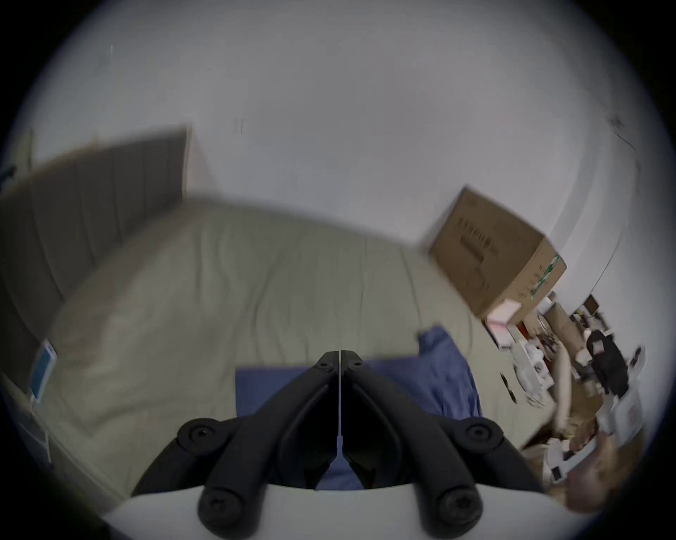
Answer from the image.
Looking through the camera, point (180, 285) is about 0.40 m away.
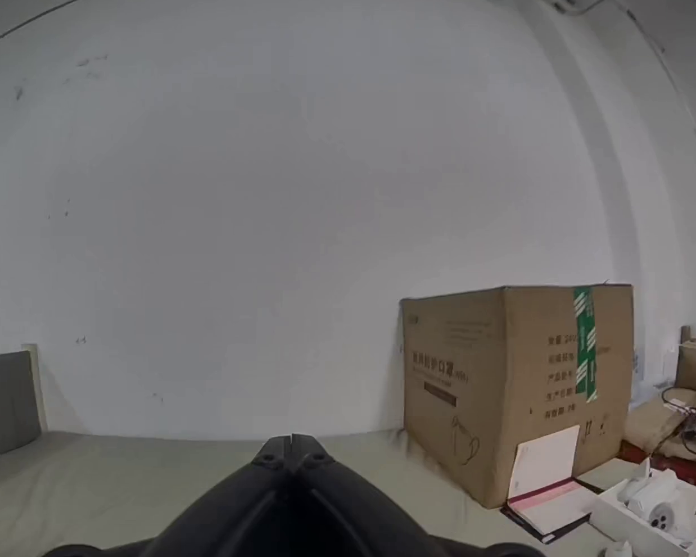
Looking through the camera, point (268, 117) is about 1.19 m away.
